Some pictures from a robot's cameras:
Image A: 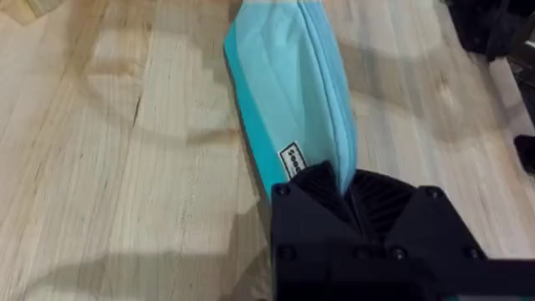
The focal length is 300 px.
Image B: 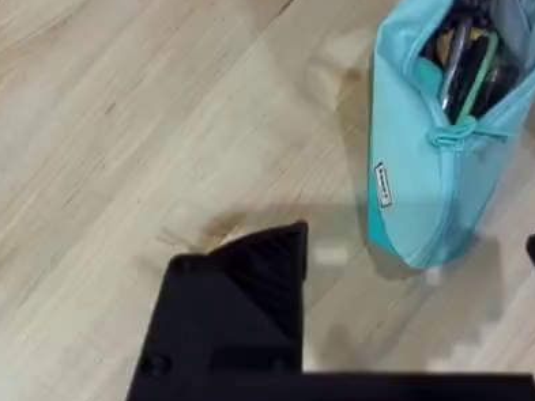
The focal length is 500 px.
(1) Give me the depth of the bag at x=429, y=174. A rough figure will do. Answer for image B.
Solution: roughly 321 millimetres
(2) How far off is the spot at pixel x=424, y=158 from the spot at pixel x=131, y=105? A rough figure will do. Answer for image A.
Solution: roughly 291 millimetres
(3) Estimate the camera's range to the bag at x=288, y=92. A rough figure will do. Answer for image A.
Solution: roughly 218 millimetres
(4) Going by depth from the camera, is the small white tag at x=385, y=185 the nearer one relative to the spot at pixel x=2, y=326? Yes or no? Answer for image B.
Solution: yes
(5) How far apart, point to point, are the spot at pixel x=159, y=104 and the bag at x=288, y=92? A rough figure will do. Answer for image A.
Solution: roughly 126 millimetres
